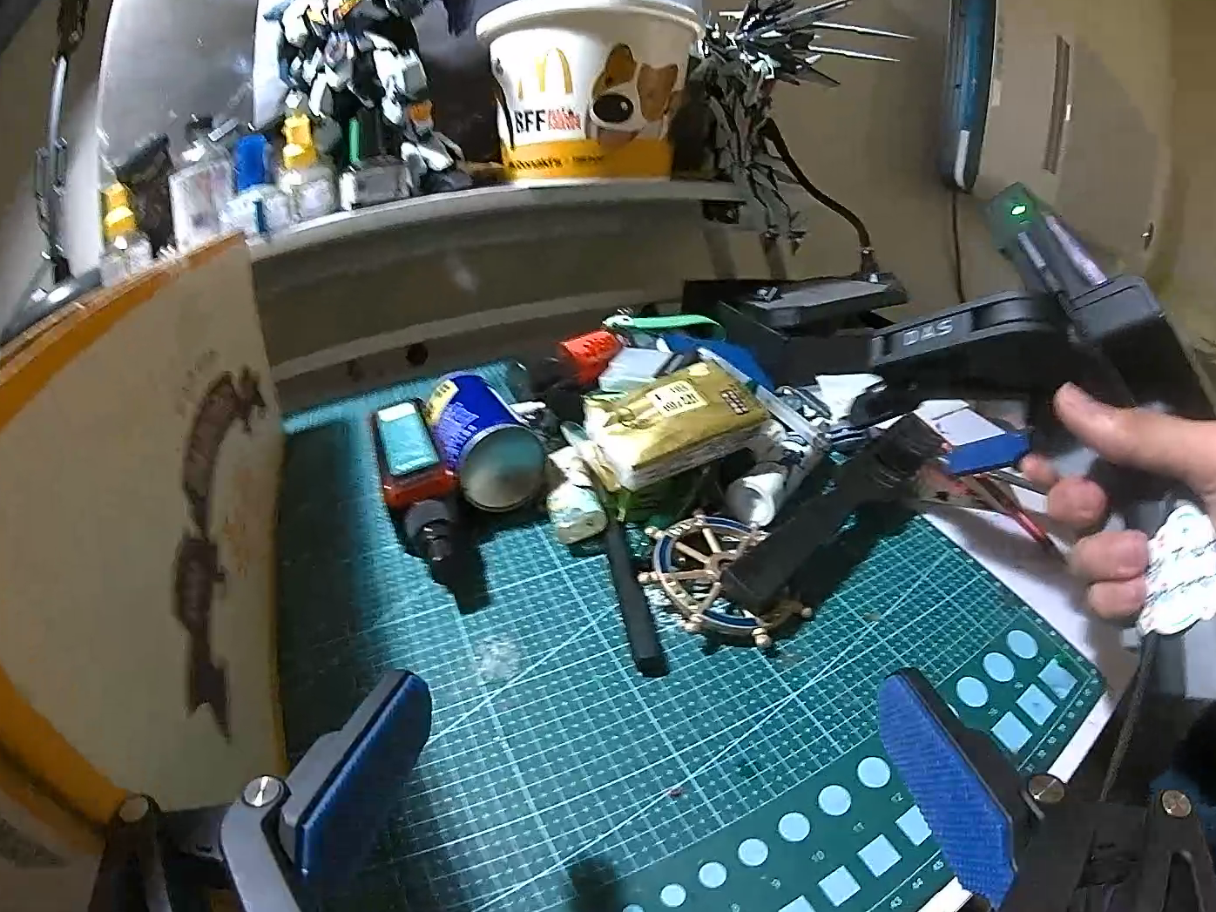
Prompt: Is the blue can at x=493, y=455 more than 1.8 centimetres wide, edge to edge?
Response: yes

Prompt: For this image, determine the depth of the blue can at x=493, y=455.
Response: 23.3 centimetres

